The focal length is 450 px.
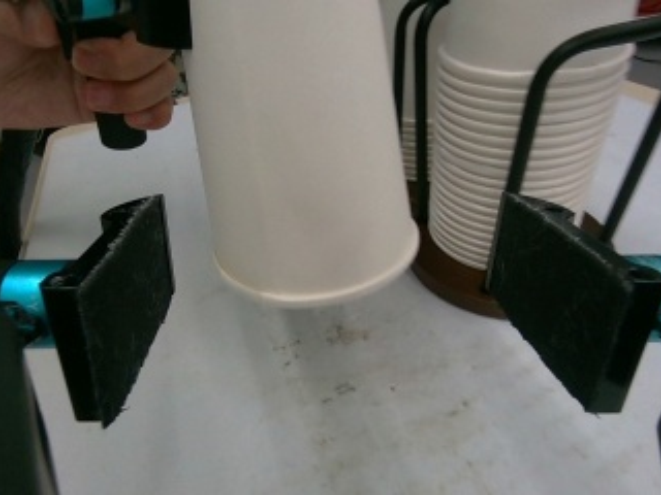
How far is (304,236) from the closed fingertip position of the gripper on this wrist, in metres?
0.02

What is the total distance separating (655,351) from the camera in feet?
0.68

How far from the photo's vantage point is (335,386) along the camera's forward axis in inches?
8.00

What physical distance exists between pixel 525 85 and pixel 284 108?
0.11 metres

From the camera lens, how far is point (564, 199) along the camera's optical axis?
0.21 m

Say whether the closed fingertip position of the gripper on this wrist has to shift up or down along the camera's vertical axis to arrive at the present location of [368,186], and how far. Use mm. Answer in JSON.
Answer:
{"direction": "up", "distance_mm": 24}

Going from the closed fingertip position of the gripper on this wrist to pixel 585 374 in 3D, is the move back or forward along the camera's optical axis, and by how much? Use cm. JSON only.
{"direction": "back", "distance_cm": 3.1}

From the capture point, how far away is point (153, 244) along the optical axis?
98 millimetres

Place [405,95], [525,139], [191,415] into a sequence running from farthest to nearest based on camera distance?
[405,95] > [191,415] > [525,139]

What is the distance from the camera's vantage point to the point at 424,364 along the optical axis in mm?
210

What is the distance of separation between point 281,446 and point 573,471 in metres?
0.11

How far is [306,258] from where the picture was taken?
133 millimetres

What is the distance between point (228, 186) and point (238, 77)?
3.2cm

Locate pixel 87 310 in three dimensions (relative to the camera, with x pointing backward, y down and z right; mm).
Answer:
(-67, 10, -38)

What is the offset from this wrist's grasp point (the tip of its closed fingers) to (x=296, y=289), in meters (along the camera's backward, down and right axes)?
(-0.024, 0.007, -0.010)

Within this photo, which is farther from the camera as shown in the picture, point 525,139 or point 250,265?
point 525,139

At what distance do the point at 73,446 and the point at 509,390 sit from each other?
0.19 meters

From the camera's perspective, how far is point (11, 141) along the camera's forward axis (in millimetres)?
258

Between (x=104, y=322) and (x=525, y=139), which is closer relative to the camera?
(x=104, y=322)

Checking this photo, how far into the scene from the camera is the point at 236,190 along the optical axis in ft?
0.43

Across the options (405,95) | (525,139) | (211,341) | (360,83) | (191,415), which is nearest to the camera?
(360,83)

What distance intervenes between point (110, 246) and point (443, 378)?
0.16 metres

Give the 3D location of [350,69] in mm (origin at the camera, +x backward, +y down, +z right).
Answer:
(-118, -47, 5)

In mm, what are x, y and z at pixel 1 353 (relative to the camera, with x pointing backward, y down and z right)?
(-57, 14, -45)

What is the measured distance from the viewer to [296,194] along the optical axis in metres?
0.12

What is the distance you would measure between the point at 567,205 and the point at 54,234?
0.33 m

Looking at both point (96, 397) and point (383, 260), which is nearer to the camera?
point (96, 397)
